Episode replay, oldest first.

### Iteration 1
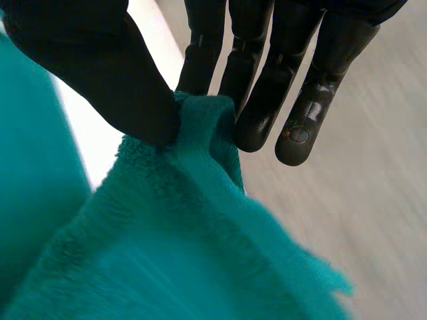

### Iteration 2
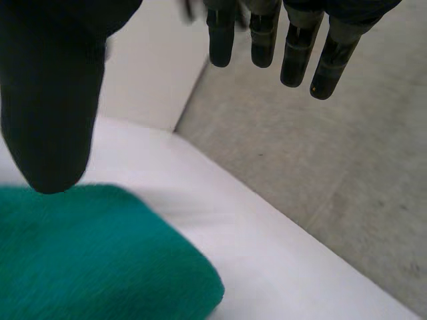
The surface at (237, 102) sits eighty-three centimetres from the camera.
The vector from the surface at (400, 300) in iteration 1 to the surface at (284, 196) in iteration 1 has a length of twenty-eight centimetres.
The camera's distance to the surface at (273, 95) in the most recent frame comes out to seventy-five centimetres.
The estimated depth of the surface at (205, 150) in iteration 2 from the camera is eighty-eight centimetres.
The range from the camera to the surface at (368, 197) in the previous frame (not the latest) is fifty-one centimetres.
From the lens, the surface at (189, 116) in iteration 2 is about ninety-five centimetres away.
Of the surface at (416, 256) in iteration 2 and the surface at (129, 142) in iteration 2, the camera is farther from the surface at (129, 142) in iteration 2.
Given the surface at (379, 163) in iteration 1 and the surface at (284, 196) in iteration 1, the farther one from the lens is the surface at (284, 196) in iteration 1.
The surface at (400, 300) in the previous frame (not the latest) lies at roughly forty-eight centimetres from the camera.
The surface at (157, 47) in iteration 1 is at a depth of sixty centimetres.
